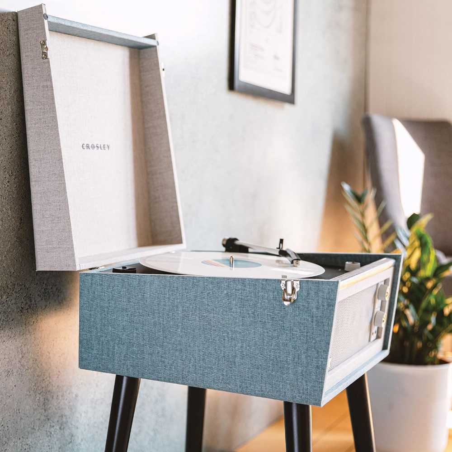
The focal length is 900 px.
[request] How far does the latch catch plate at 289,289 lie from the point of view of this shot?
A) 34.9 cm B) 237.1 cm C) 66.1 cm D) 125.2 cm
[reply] D
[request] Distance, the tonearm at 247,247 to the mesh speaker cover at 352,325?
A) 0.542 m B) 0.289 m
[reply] B
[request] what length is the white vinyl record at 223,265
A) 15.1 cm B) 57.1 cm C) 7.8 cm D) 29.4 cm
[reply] D
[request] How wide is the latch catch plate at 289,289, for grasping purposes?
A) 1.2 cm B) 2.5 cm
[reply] B
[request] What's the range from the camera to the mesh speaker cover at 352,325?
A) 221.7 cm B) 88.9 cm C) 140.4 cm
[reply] C
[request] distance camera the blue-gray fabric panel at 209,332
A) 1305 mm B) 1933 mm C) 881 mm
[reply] A
